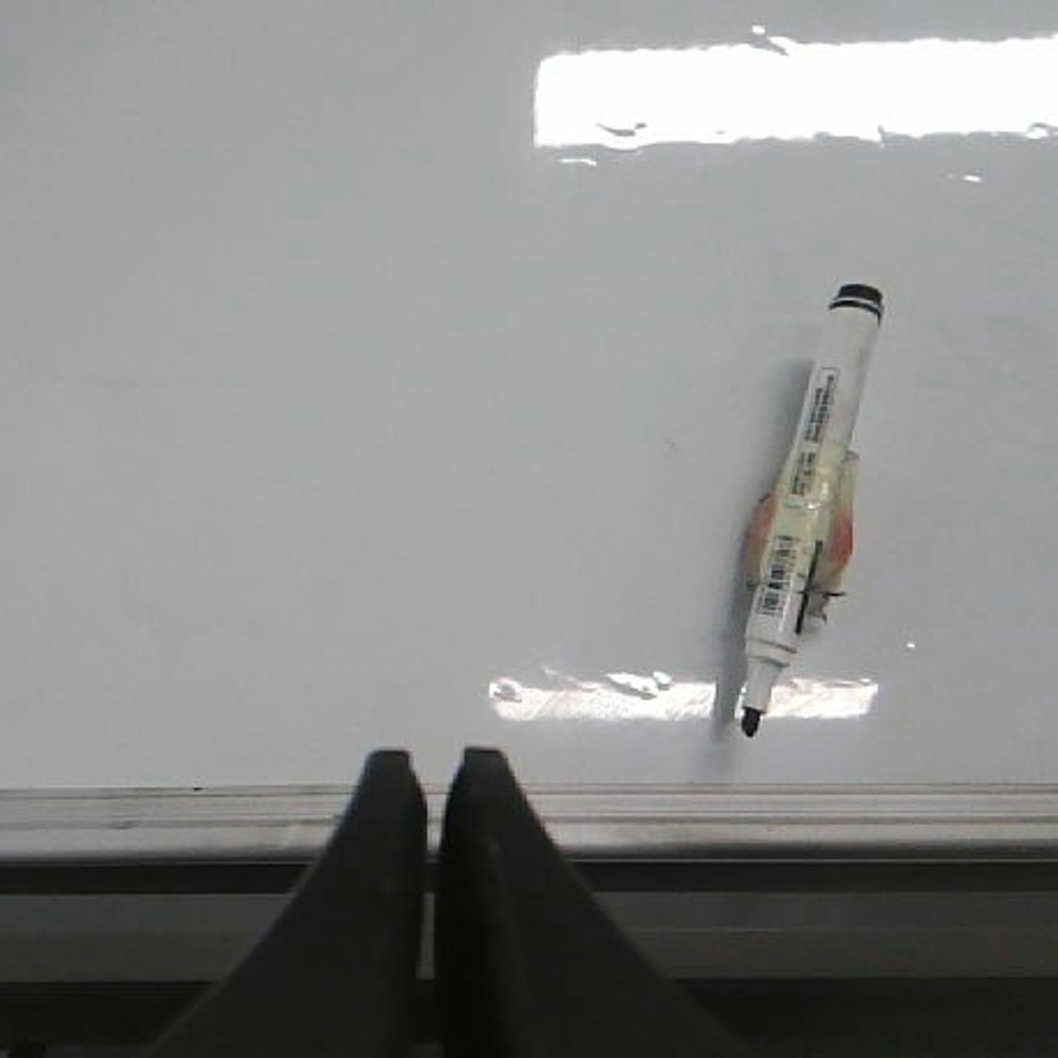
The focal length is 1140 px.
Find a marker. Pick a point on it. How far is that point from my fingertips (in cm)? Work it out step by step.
Where the fingertips would meet: at (431, 831), depth ≈ 11.6 cm
Marker: at (800, 537), depth ≈ 32.5 cm
Ahead = object depth − fingertip depth = 32.5 − 11.6 = 20.9 cm
Right of the fingertips ≈ 10.4 cm
Down from the fingertips ≈ -2.5 cm
Distance = √(ahead² + right² + down²) = √(20.9² + 10.4² + (-2.5)²) = 23.5 cm
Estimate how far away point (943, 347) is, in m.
0.362
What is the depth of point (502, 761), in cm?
10.8
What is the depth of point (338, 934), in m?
0.079
